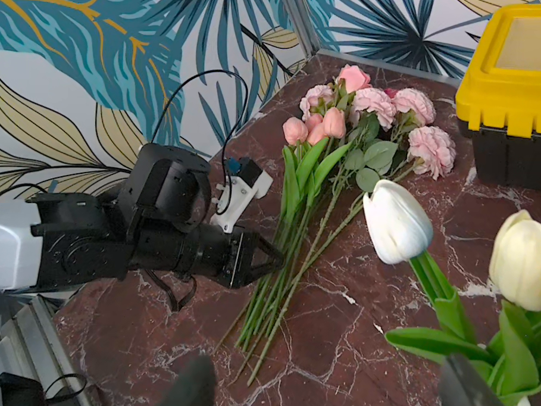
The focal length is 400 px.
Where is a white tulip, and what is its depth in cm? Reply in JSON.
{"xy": [399, 223], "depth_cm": 22.0}
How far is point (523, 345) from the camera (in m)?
0.20
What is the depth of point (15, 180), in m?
0.64
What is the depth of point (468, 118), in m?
0.48
